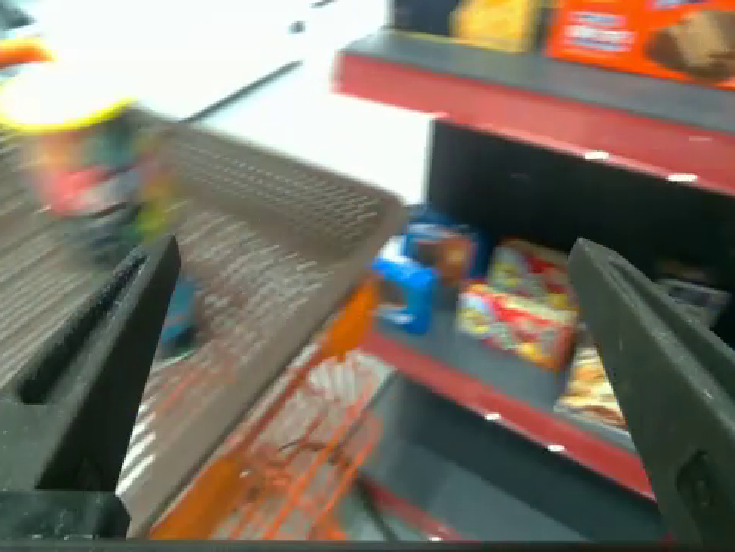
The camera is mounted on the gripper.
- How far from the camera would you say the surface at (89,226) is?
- 0.245 m
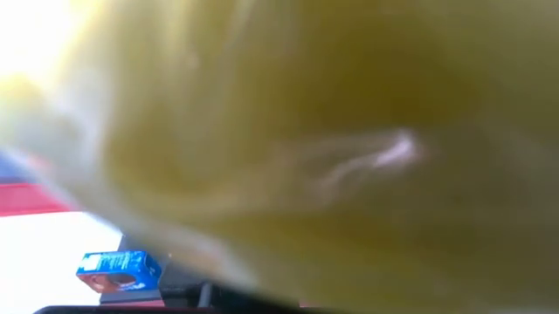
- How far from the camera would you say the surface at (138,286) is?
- 0.626 m
